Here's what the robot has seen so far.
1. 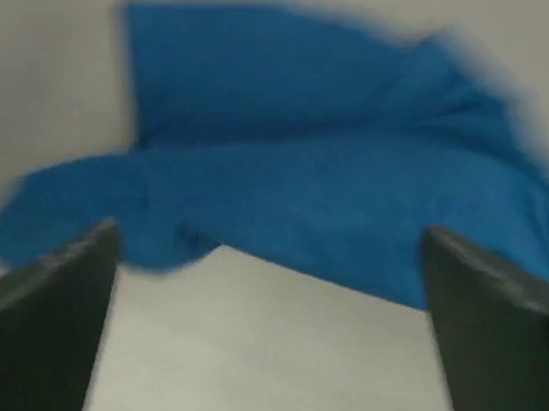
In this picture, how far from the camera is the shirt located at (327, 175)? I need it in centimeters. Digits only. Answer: 36.8
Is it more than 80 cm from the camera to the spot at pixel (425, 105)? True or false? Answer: false
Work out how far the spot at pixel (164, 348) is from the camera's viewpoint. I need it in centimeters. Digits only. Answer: 36.2
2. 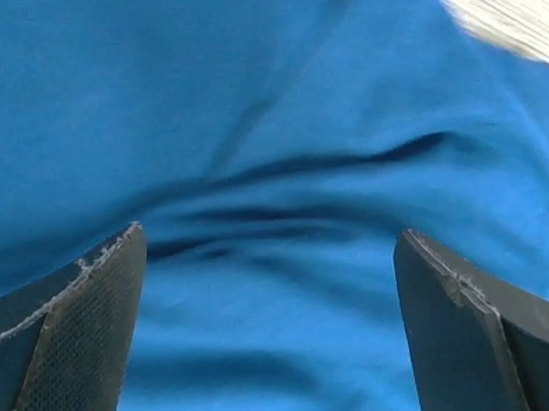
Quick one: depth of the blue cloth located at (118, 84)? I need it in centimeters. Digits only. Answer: 17.3
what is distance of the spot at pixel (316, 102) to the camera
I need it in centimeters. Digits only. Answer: 18.9
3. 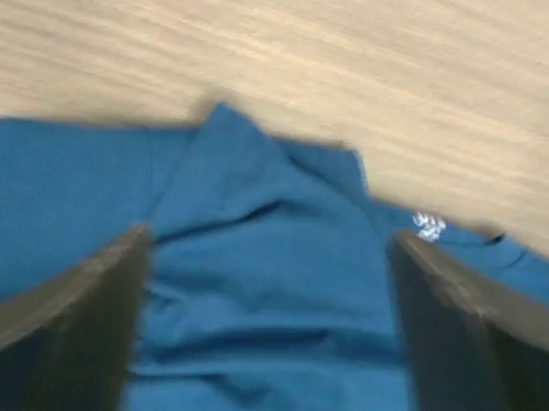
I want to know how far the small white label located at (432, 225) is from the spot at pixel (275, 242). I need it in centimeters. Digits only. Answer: 11.5
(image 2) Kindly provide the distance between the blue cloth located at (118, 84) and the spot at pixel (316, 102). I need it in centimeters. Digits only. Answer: 6.6
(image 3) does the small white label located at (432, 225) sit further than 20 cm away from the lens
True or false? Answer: true
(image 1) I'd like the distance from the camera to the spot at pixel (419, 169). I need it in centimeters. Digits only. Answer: 40.0
